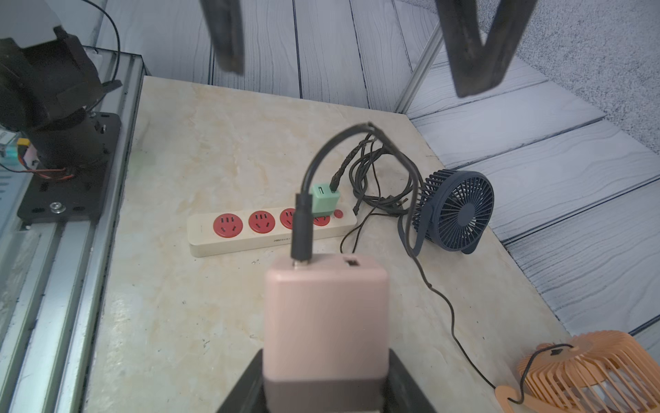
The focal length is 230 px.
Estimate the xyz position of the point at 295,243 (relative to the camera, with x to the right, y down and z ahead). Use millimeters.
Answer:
(-11, 8, 83)

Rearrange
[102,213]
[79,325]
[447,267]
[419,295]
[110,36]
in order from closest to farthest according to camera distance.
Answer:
1. [79,325]
2. [102,213]
3. [419,295]
4. [447,267]
5. [110,36]

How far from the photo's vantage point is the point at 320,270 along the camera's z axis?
3.01 inches

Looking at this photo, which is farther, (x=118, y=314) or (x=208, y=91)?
(x=208, y=91)

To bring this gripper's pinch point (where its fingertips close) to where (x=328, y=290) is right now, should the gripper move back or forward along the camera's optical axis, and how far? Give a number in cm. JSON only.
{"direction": "back", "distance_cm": 2.1}

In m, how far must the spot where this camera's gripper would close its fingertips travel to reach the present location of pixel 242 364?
0.208

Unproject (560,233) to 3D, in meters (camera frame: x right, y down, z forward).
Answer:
(0.442, 0.021, 0.436)

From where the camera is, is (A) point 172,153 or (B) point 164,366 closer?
(B) point 164,366

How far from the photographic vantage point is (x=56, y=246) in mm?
263

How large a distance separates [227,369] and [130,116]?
417 mm

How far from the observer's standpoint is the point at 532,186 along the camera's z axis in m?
0.471

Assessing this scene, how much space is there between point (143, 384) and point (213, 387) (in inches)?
2.51

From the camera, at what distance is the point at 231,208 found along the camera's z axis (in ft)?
1.180

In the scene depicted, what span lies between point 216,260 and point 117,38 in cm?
49.9

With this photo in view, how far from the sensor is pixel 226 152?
0.421 metres

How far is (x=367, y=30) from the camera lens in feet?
1.835

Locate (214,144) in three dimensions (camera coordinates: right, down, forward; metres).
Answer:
(-0.206, -0.130, 0.423)

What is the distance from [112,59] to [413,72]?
70.9cm

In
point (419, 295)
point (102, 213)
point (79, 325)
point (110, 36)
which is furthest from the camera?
point (110, 36)

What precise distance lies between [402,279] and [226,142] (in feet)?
1.279

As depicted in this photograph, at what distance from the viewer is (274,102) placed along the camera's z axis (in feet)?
1.822

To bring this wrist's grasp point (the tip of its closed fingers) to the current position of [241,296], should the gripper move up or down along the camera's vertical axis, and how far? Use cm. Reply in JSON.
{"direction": "down", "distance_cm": 3.9}

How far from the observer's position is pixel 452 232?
0.378 m

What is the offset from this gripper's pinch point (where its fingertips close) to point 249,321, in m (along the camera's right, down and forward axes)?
(-0.094, 0.063, 0.185)

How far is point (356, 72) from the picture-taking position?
62.3 cm

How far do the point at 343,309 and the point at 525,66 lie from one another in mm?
645

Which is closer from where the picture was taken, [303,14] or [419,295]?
[419,295]
